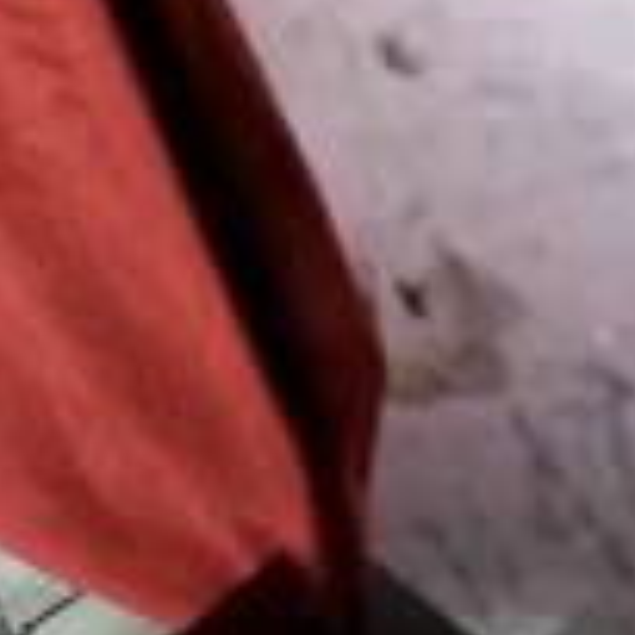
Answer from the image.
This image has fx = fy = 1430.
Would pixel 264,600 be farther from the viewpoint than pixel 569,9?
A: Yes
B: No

A

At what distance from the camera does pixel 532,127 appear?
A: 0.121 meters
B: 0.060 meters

A

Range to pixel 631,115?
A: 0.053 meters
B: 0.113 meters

B

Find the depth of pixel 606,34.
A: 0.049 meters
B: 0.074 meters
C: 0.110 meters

C

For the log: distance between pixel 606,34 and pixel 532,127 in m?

0.012 meters

